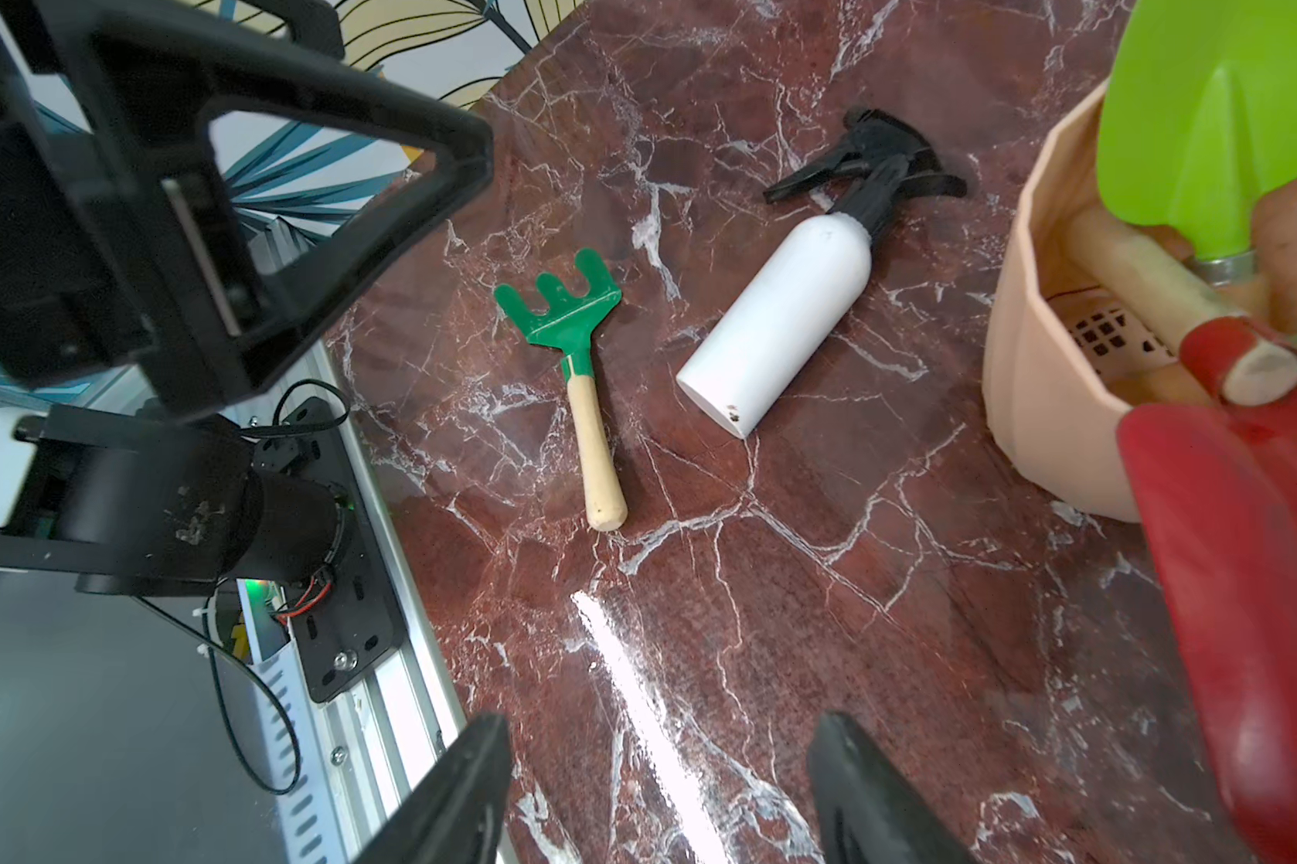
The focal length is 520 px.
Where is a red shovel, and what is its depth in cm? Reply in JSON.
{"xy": [1276, 489], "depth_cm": 11.5}
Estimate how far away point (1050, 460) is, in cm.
20.0
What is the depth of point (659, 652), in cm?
27.6
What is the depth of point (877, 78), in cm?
32.6
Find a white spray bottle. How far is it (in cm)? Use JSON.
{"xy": [745, 363], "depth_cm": 25.6}
